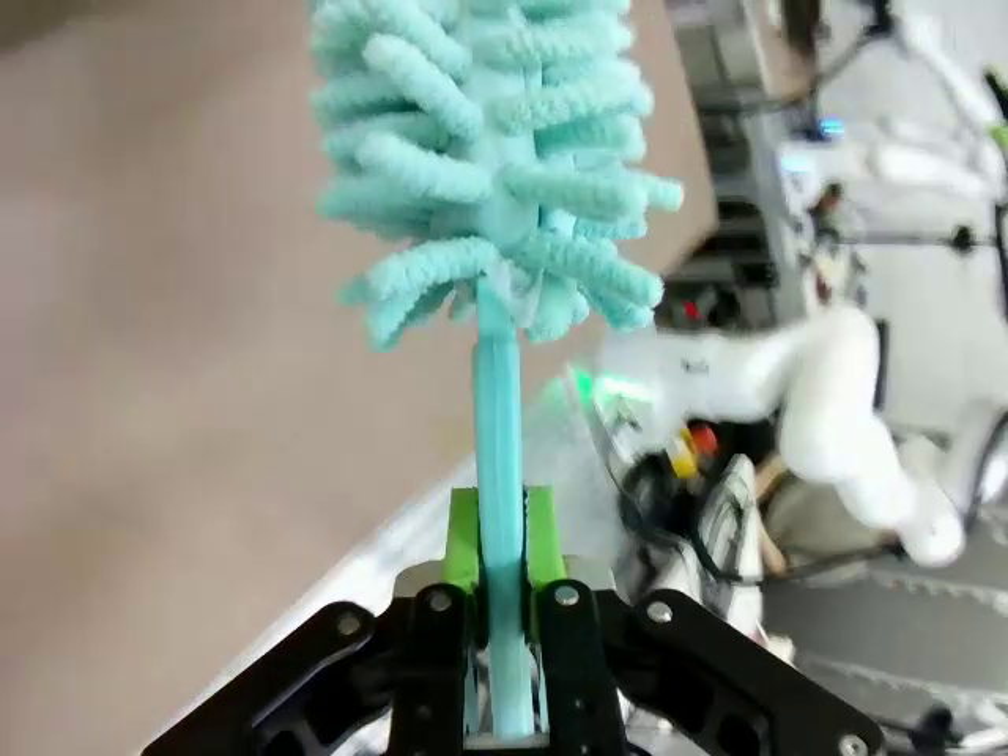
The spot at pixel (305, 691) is 27.2 centimeters above the work surface.
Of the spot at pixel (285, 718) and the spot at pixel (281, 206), the spot at pixel (281, 206) is lower.
